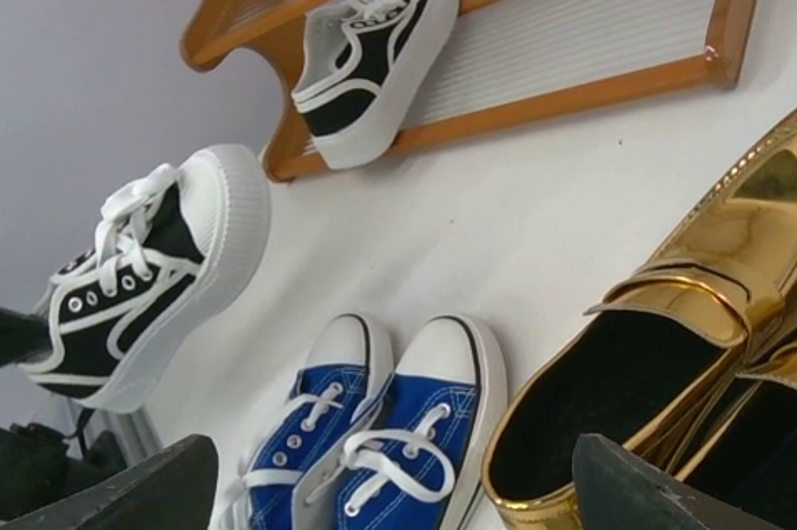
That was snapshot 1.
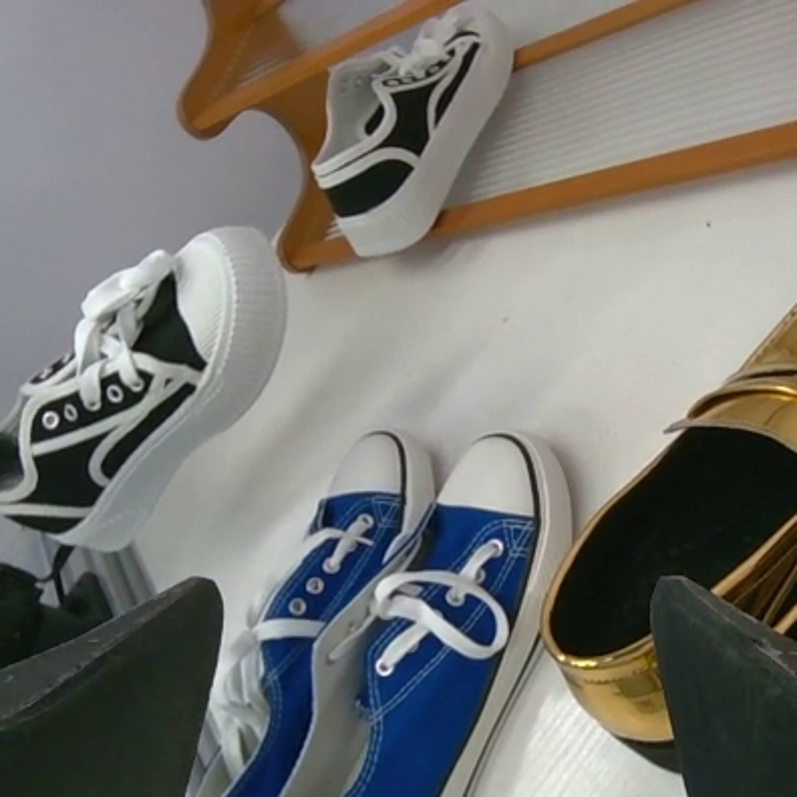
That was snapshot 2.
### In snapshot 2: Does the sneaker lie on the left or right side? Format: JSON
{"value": "left"}

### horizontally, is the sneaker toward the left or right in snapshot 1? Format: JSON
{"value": "left"}

